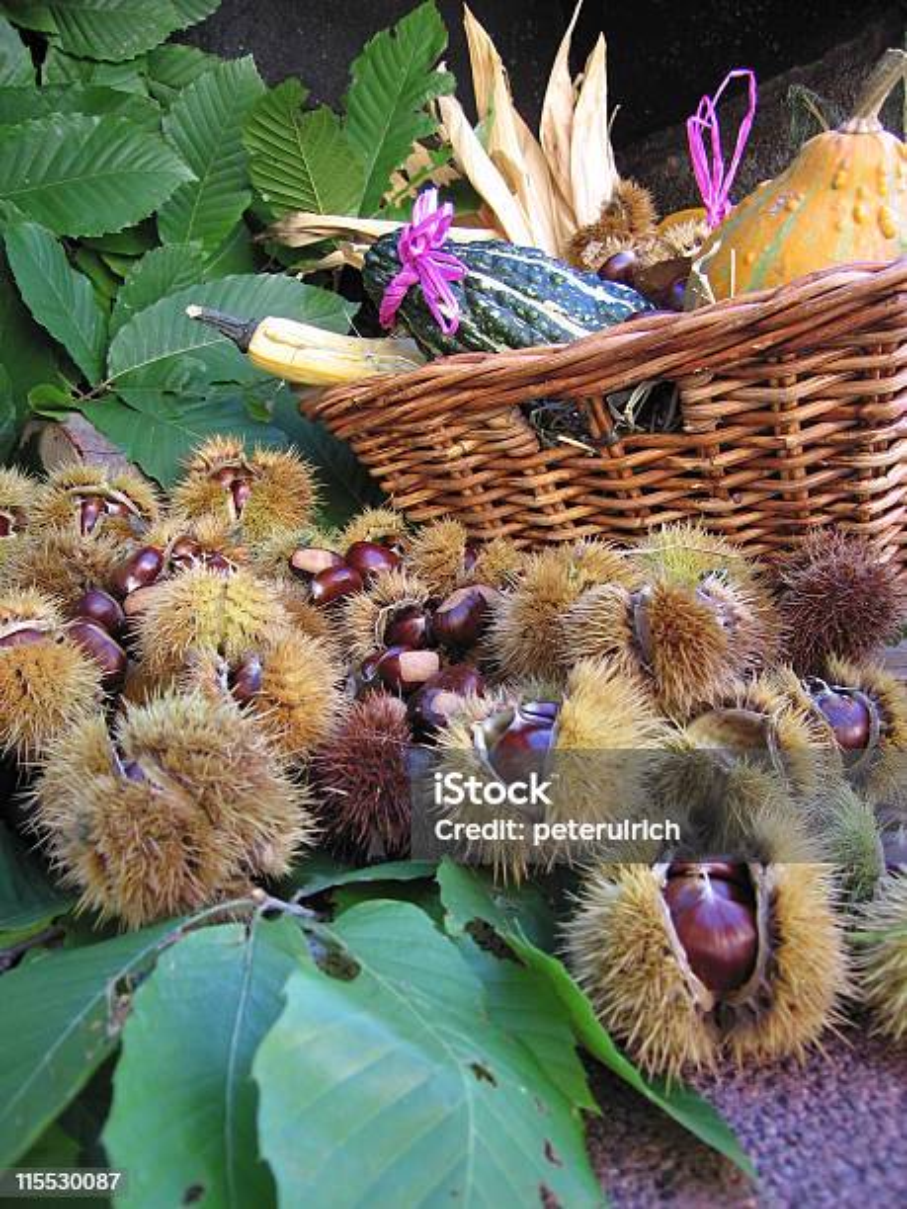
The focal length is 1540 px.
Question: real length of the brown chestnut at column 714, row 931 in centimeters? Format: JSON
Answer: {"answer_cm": 2.9}

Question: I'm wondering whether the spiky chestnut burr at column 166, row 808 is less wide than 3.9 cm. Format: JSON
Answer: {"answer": false}

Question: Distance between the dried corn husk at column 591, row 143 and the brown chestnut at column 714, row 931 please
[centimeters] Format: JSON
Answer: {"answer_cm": 65.7}

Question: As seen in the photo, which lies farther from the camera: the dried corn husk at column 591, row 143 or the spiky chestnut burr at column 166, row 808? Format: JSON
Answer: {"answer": "dried corn husk"}

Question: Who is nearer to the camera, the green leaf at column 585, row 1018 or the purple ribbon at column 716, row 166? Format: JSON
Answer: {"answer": "green leaf"}

